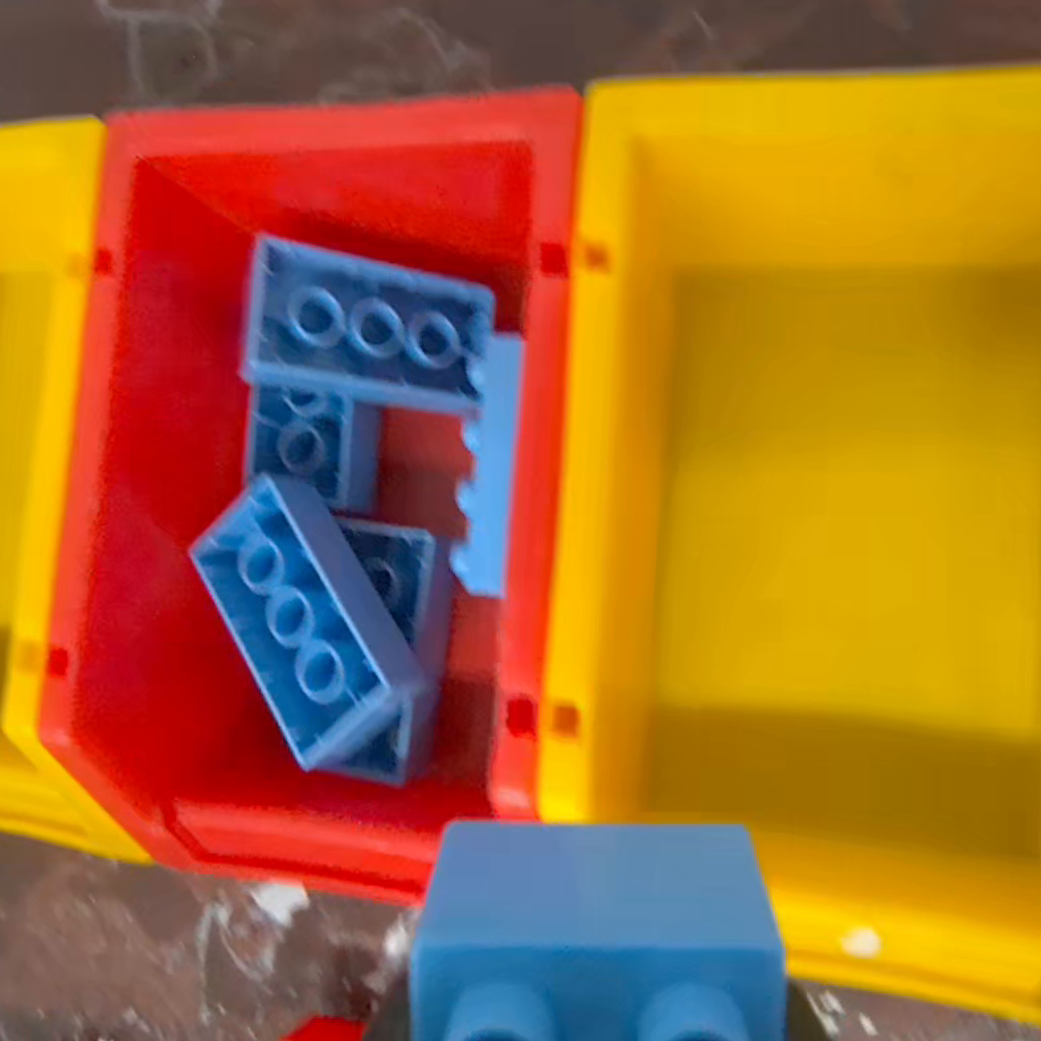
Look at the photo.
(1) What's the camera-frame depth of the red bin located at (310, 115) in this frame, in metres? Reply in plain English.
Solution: From the viewpoint of this photo, the red bin located at (310, 115) is 0.21 m away.
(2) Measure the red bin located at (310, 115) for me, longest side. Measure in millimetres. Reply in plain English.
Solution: End to end, the red bin located at (310, 115) spans about 184 mm.
